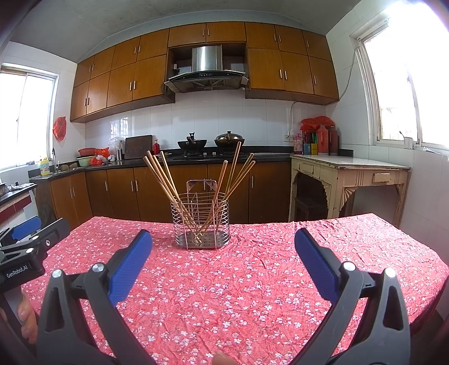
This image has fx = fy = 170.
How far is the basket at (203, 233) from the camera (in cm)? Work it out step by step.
Real size ≈ 14.5 cm
Edges: (172, 215), (228, 213)
Size in pixels = √((228 - 172)² + (215 - 213)²) = 56 px
Depth = focal length × real size / size in pixels = 170 × 14.5 / 56 = 44.0 cm
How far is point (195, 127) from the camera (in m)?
1.948
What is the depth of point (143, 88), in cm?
151.6
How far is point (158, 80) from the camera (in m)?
1.497
